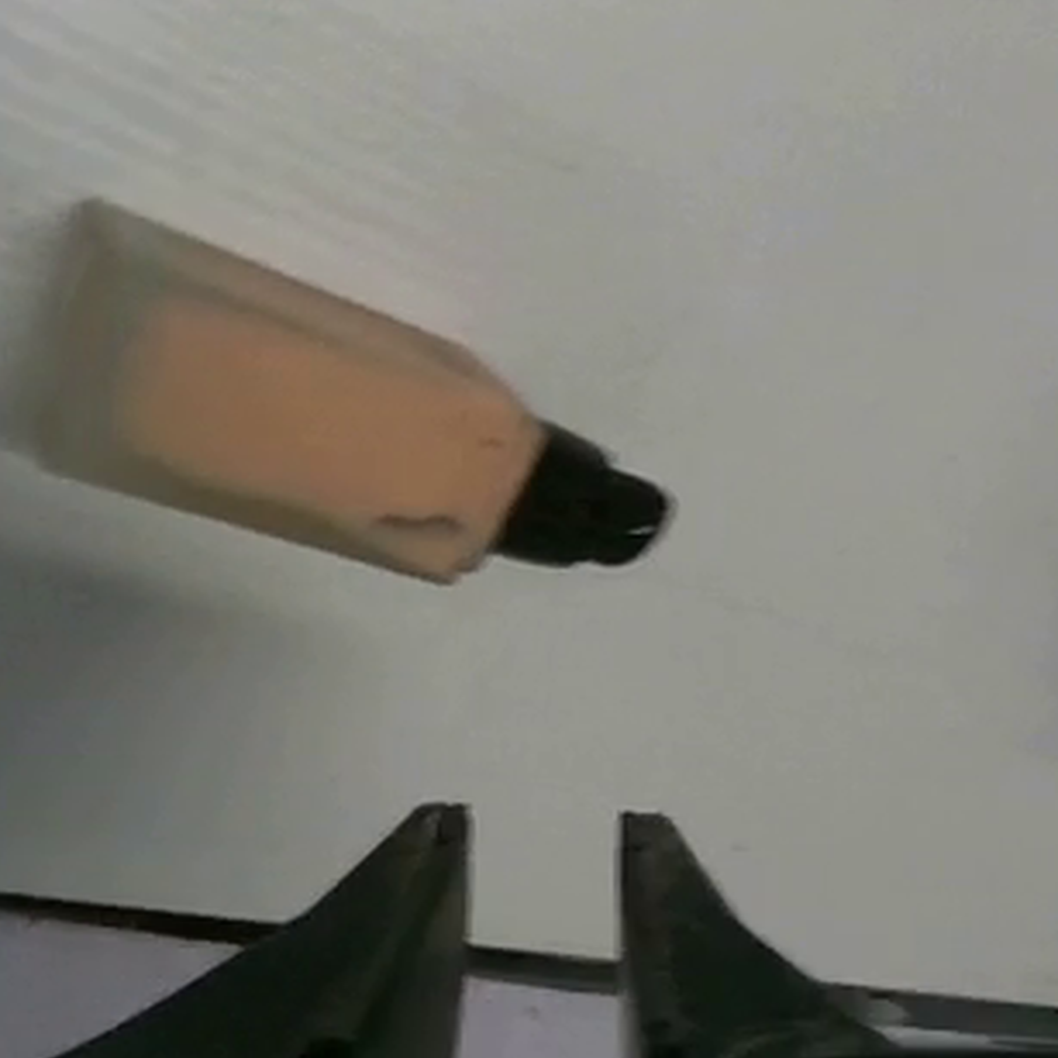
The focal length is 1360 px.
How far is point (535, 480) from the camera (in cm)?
21.6
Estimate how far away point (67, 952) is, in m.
0.253
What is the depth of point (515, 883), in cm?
29.6
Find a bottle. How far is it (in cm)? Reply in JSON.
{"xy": [298, 439], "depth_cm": 19.0}
